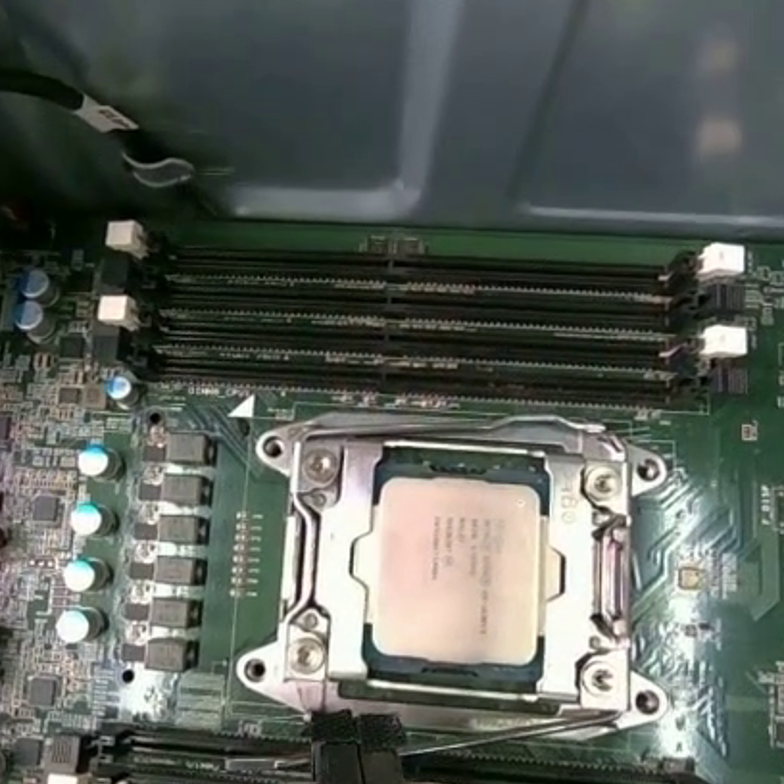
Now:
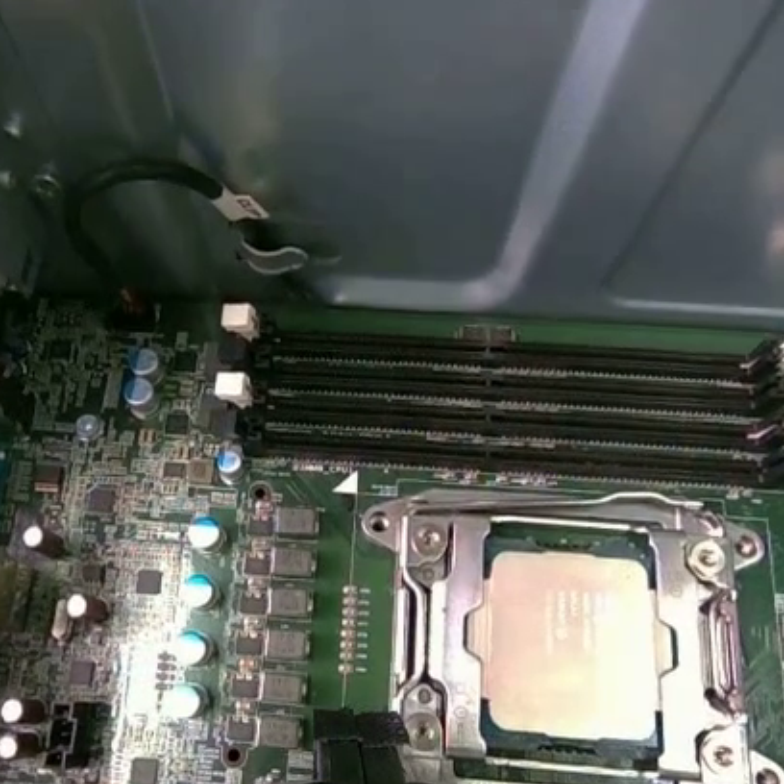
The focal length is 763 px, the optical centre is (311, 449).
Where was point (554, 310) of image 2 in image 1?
[465, 219]
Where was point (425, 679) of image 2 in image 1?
[312, 604]
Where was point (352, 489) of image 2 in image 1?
[248, 413]
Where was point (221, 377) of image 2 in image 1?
[104, 301]
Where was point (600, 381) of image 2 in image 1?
[509, 296]
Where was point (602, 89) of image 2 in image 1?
out of view
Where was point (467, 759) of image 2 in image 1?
[351, 682]
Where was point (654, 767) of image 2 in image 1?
[532, 690]
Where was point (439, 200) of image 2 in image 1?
[317, 105]
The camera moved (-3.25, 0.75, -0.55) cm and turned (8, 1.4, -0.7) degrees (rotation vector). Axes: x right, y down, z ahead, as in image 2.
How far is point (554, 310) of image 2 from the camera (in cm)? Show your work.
Same point in image 1: (465, 219)
Lens distortion: small
With the camera's turn undone = (465, 219) rotated by (-8, -1.4, 0.7) degrees = (443, 334)
Disparity in x = 443 − 554 = -111 px
Pixels from centre = 443 − 311 = 132 px
Depth = (focal length × move right − pixels from centre × move ahead) ÷ disparity = (763 × (-3.25) − 132 × (-0.55)) ÷ (-111) = (-2479.75 − (-72.6)) ÷ (-111) = -2407.15 ÷ (-111) = 21.7 cm
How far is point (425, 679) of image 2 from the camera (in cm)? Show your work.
Same point in image 1: (312, 604)
Lens distortion: small
With the camera's turn undone = (312, 604) rotated by (-8, -1.4, 0.7) degrees = (290, 719)
Disparity in x = 290 − 425 = -135 px
Pixels from centre = 290 − 311 = -21 px
Depth = (focal length × move right − pixels from centre × move ahead) ÷ disparity = (763 × (-3.25) − (-21) × (-0.55)) ÷ (-135) = (-2479.75 − 11.55) ÷ (-135) = -2491.3 ÷ (-135) = 18.5 cm
